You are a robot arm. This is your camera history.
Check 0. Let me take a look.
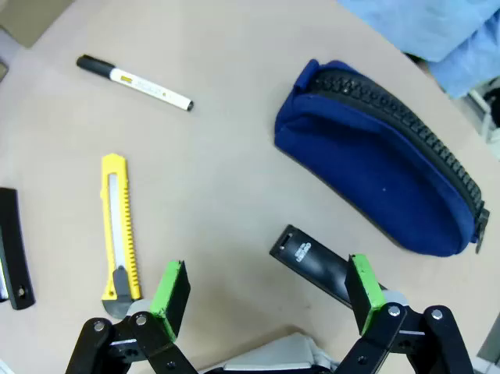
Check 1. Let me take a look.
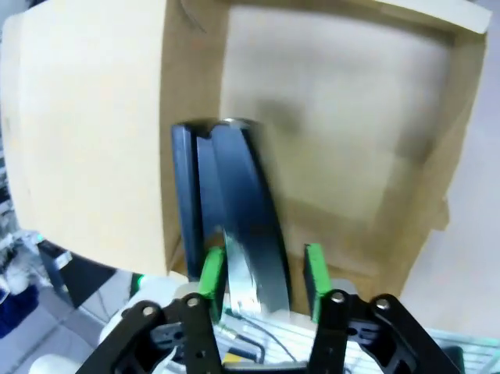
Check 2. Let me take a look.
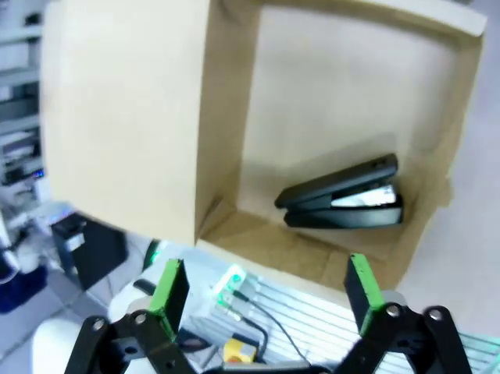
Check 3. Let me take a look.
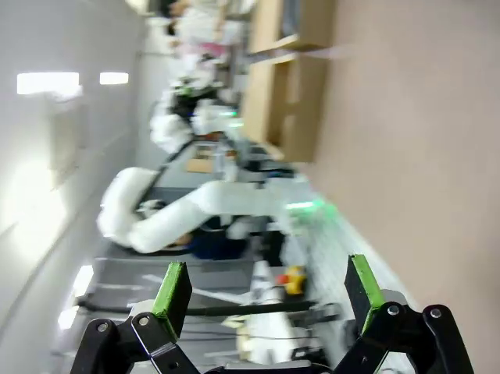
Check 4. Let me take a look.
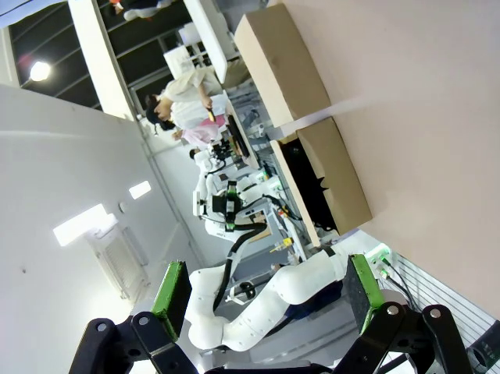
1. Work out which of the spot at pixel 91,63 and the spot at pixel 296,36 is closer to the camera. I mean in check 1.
The spot at pixel 91,63.
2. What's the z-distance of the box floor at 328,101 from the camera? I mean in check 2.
240 millimetres.
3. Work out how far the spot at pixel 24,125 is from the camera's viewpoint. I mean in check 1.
198 millimetres.
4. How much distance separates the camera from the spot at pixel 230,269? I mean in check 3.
4299 millimetres.
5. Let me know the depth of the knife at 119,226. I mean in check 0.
231 millimetres.
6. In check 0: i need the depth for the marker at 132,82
238 millimetres.
